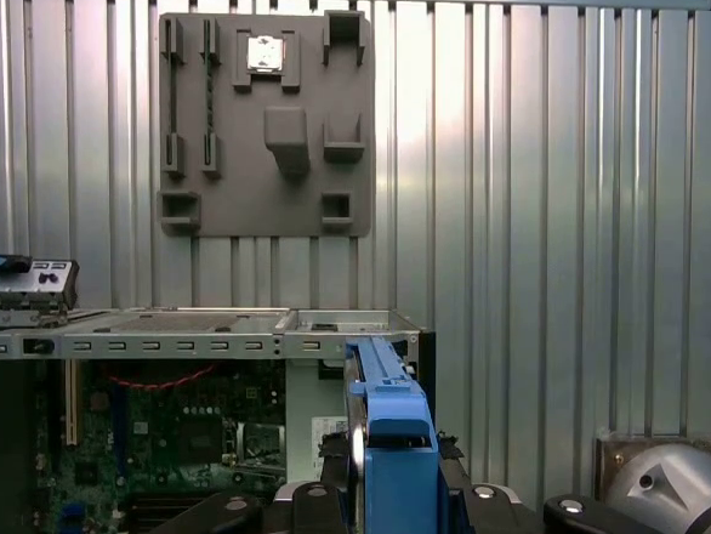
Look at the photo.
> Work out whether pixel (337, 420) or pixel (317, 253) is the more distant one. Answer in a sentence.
Pixel (317, 253) is further away.
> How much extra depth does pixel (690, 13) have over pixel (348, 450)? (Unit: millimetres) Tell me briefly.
Just about 372 millimeters.
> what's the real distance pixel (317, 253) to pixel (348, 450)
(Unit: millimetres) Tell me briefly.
Looks like 355 millimeters.
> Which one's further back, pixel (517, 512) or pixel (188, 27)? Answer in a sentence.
I think pixel (188, 27).
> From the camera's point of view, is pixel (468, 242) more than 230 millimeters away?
Yes
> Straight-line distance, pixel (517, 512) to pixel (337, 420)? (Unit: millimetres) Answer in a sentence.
It's about 237 millimeters.
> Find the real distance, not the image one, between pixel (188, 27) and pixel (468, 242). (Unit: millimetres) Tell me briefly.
About 348 millimeters.
